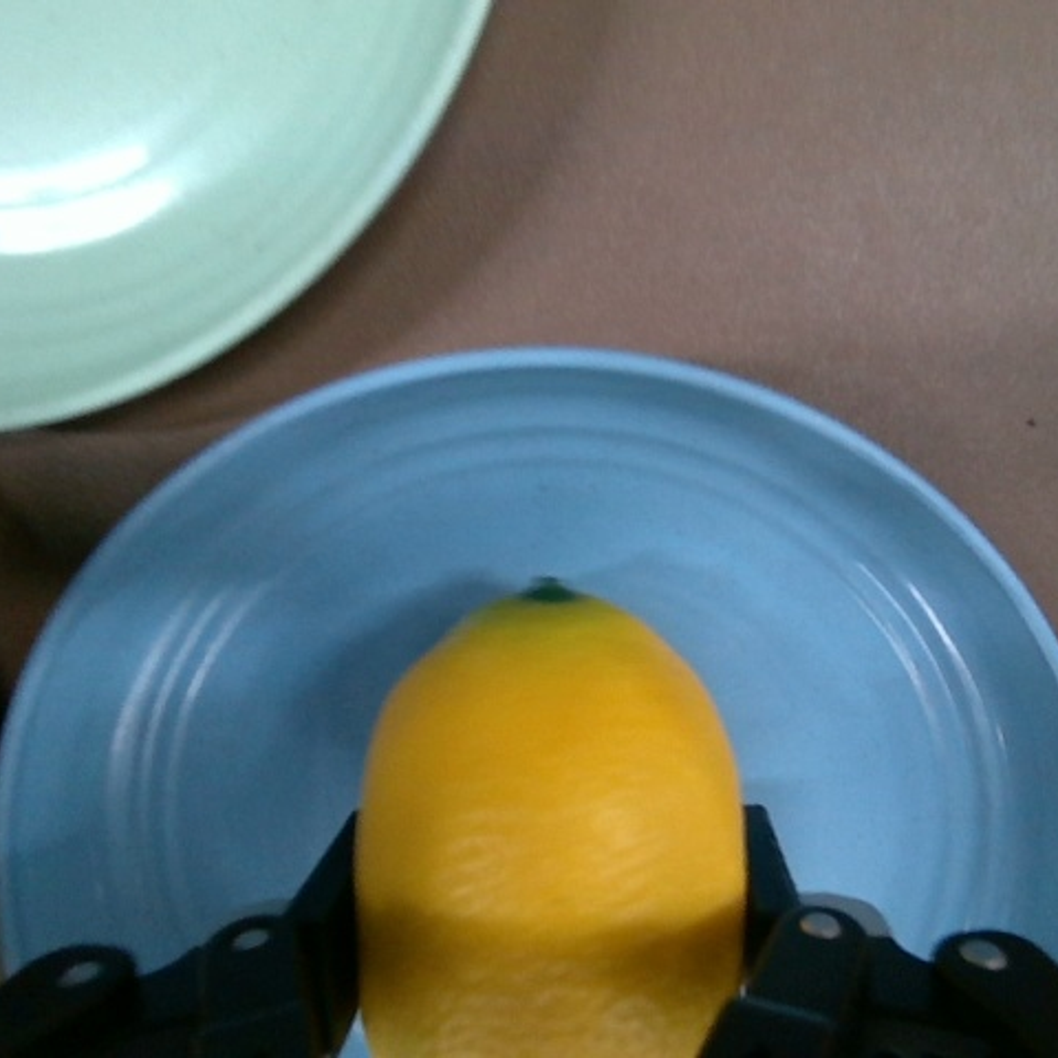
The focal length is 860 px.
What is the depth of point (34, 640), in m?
0.167
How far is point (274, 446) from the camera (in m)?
0.142
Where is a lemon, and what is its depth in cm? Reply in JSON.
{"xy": [554, 871], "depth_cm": 10.9}
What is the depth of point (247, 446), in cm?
14.0
